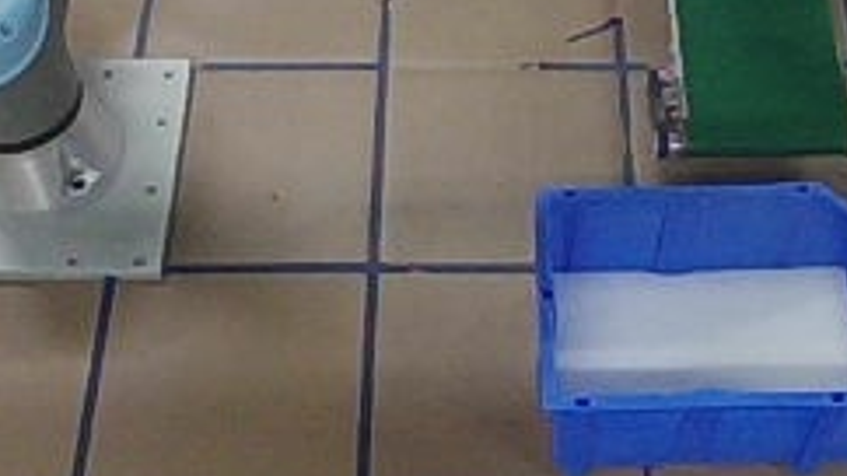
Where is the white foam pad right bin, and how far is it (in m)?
(621, 330), 1.114 m
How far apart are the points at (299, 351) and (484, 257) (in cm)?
19.1
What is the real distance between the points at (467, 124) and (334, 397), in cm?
31.7
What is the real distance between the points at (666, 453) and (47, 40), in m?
0.61
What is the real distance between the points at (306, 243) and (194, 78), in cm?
23.2
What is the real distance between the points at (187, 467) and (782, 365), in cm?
50.9
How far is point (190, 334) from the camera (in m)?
1.15
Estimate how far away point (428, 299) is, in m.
1.16
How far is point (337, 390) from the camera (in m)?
1.12
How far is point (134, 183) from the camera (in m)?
1.22
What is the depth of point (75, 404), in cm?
111.6
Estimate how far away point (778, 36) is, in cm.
122.0
